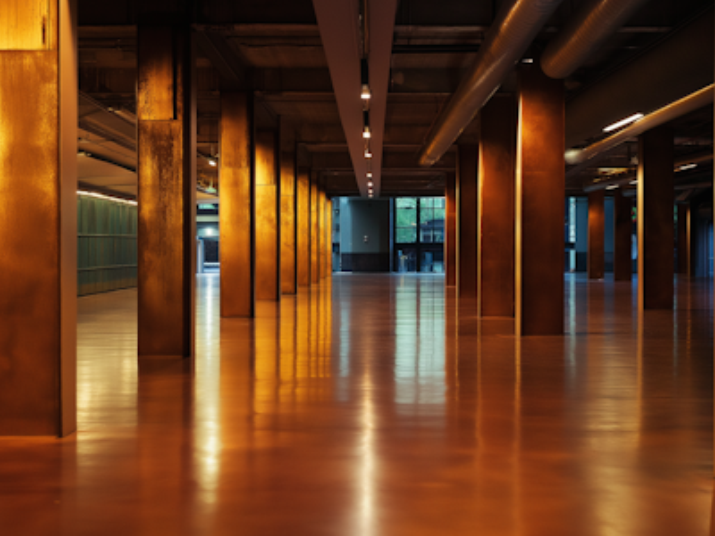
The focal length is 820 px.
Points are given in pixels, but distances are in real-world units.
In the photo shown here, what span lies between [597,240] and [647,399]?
38.7 m

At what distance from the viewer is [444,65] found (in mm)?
17214

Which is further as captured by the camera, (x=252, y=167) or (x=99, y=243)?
(x=99, y=243)

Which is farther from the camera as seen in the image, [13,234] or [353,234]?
[353,234]

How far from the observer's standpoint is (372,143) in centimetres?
2218

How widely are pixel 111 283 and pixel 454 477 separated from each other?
1218 inches

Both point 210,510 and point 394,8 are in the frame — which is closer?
point 210,510

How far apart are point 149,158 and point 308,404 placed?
5796 millimetres

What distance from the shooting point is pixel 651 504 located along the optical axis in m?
4.85

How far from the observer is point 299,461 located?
229 inches

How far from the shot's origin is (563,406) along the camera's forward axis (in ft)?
26.1

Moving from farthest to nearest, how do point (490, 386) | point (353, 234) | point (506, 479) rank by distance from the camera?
point (353, 234), point (490, 386), point (506, 479)

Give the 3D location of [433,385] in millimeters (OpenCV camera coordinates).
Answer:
(859, 1324, 9191)

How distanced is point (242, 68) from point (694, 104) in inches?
367

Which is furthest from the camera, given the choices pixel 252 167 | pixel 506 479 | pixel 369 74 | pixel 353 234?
pixel 353 234

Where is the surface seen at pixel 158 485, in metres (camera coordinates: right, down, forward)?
(-1.29, 1.40, 5.27)

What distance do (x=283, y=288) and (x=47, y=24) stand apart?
23.3 metres

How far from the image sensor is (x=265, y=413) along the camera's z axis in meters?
7.57

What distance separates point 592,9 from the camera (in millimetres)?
9270

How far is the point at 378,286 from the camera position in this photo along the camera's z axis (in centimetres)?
3492

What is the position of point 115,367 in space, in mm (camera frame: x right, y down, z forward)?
(-3238, 1328, 10942)

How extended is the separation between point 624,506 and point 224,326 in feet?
41.3

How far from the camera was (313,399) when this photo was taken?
8.32 metres
